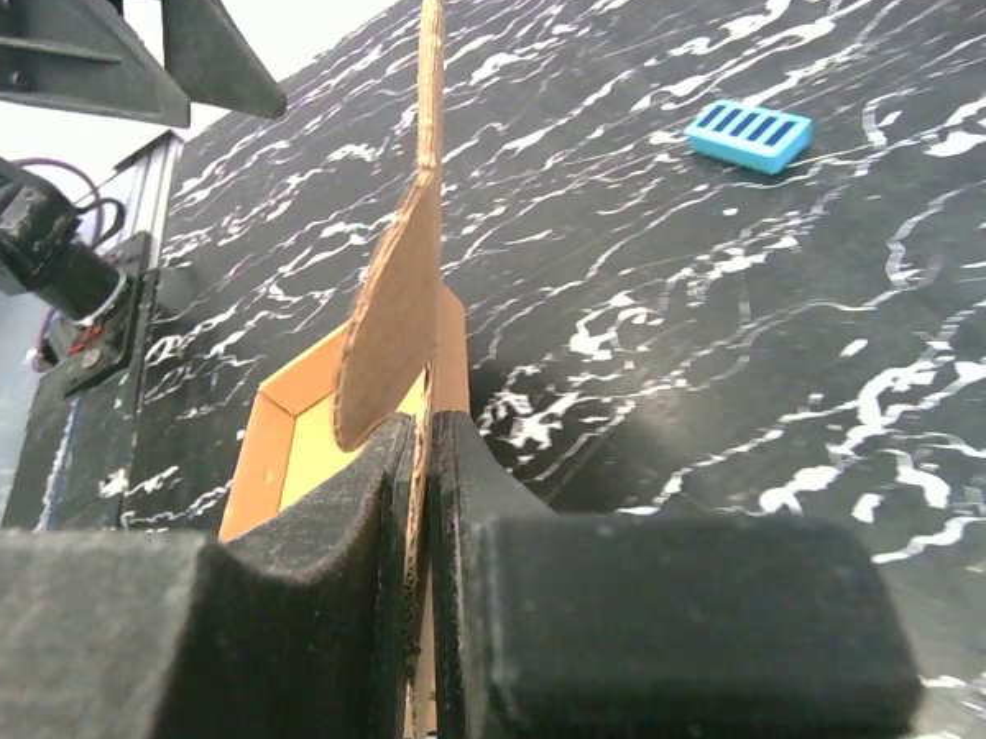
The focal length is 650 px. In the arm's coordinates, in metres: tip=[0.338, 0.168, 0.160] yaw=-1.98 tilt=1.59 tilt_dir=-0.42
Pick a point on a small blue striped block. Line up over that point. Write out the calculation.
Small blue striped block: pixel (750, 137)
Spot straight below the gripper: (595, 617)
Error right in the picture: about 0.127 m
Error up in the picture: about 0.222 m
Picture right, in the arm's axes = (cos(yaw), sin(yaw)) = (cos(-1.98), sin(-1.98)) = (-0.398, -0.917)
Picture up, in the arm's axes = (-sin(yaw), cos(yaw)) = (0.917, -0.398)
Move = error right * picture right + error up * picture up = 0.127 * (-0.398, -0.917) + 0.222 * (0.917, -0.398) = (0.153, -0.205) m
Goal = tip + move = (0.338, 0.168) + (0.153, -0.205) = (0.491, -0.037) m
Length of the move = sqrt(0.153^2 + (-0.205)^2) = 0.256 m
Lined up to begin with (within 0.02 m)? 0.256 >= 0.02, so no
